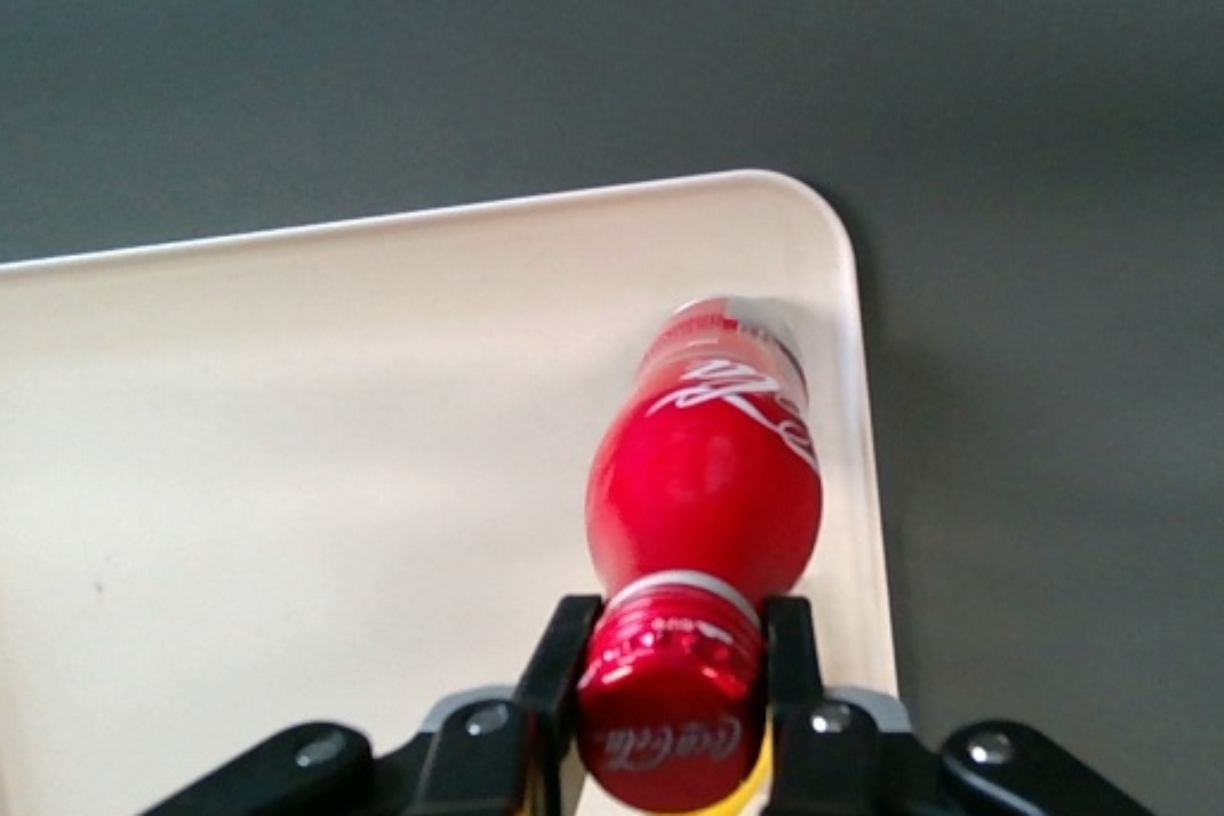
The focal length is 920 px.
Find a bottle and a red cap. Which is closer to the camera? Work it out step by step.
Bottle: at (705, 497), depth: about 16.0 cm
Red cap: at (674, 702), depth: about 12.3 cm
Comparison: 12.3 < 16.0
Closer to the camera: red cap
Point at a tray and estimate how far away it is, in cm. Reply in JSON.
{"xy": [270, 468], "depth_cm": 34.3}
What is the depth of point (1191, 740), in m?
0.32
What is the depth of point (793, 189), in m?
0.31
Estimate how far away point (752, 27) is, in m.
0.31
